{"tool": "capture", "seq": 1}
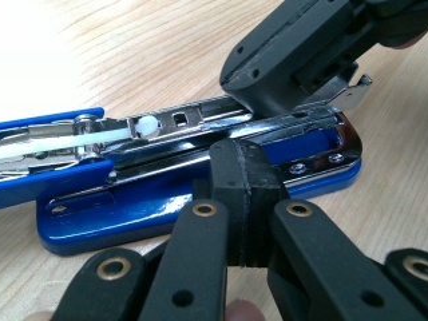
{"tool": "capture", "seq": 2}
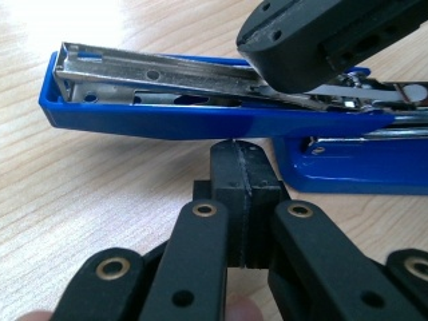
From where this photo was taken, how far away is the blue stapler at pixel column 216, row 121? 85 mm
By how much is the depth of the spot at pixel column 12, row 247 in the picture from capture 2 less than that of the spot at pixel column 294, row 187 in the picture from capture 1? 23 mm
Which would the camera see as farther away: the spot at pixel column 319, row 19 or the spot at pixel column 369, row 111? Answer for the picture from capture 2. the spot at pixel column 369, row 111
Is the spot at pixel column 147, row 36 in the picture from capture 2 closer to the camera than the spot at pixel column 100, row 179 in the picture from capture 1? no
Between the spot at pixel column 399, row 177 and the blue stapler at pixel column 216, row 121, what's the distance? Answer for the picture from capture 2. 79 mm
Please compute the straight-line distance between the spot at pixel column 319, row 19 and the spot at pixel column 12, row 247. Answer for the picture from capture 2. 112 mm
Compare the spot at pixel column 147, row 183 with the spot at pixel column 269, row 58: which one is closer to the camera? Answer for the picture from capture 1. the spot at pixel column 269, row 58
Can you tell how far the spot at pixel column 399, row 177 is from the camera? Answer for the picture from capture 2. 115 mm
